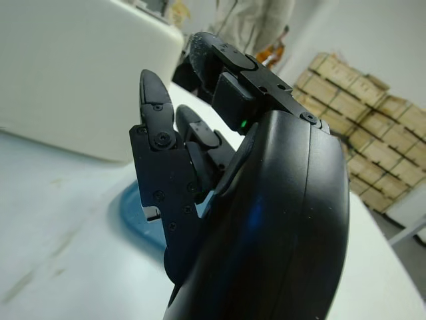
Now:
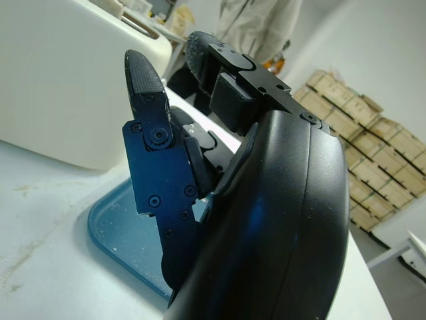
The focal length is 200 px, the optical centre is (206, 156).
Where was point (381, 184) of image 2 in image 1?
[393, 164]
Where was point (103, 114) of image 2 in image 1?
[123, 104]
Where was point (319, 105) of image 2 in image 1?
[323, 88]
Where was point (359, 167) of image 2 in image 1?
[369, 148]
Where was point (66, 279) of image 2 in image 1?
[106, 260]
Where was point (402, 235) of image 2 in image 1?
[417, 214]
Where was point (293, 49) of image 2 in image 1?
[293, 34]
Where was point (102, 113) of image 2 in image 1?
[122, 104]
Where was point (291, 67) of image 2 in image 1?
[291, 52]
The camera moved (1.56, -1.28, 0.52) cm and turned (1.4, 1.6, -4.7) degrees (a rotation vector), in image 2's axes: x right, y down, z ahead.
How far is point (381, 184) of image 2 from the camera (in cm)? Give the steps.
Match in image 1: (393, 164)
Lens distortion: small
With the camera's turn undone = (393, 164) rotated by (-1.4, -1.6, 4.7) degrees = (382, 183)
Disparity in x = 382 − 381 = 1 px, too small to triangulate
Depth by eye ≈ 251.8 cm
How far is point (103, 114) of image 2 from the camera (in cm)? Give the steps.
Match in image 1: (123, 104)
Lens distortion: small
With the camera's turn undone = (123, 104) rotated by (-1.4, -1.6, 4.7) degrees = (121, 102)
Disparity in x = 121 − 103 = 18 px
Pixels from centre = 121 − 206 = -85 px
Depth = (focal length × move right − pixels from centre × move ahead) ÷ disparity = (200 × 1.56 − (-85) × 0.52) ÷ 18 = (312 − (-44.2)) ÷ 18 = 356.2 ÷ 18 = 19.8 cm
